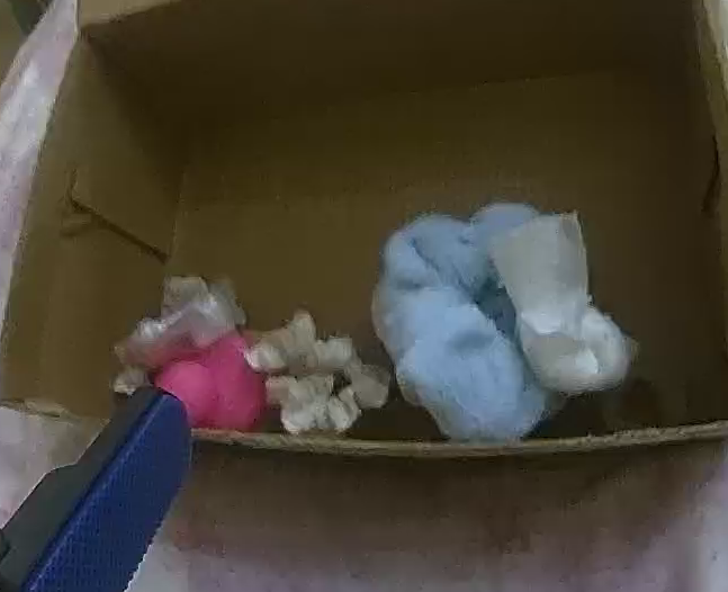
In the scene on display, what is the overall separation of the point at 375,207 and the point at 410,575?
0.170 meters

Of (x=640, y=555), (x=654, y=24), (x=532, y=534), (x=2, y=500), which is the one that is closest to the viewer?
(x=640, y=555)

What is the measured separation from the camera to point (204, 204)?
1.227 ft

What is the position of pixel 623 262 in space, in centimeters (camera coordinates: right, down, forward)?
(10.8, -1.2, 27.5)

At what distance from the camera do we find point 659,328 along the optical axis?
0.853ft

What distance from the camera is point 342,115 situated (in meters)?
0.354

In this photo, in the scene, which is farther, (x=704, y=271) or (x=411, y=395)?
(x=704, y=271)

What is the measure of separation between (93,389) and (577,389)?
0.218 m

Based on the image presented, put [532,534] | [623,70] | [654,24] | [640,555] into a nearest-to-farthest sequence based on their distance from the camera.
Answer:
[640,555] < [532,534] < [654,24] < [623,70]

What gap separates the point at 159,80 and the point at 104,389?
0.526ft

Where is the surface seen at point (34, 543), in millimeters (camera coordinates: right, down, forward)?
(-42, 32, 77)

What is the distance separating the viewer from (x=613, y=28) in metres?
0.272

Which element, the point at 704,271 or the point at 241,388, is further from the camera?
the point at 241,388

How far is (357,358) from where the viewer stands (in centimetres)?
29.9

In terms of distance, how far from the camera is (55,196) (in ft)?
0.964

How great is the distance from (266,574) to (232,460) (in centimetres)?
5.7

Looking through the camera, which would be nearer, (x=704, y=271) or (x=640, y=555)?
(x=640, y=555)

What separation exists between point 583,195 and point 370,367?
12.0 cm

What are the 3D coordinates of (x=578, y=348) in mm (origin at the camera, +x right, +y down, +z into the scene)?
(72, 19, 226)

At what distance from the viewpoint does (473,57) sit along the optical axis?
1.007 feet

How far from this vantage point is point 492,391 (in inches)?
9.02

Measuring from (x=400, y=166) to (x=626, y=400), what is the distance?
0.509 feet

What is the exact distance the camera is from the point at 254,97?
35.5cm
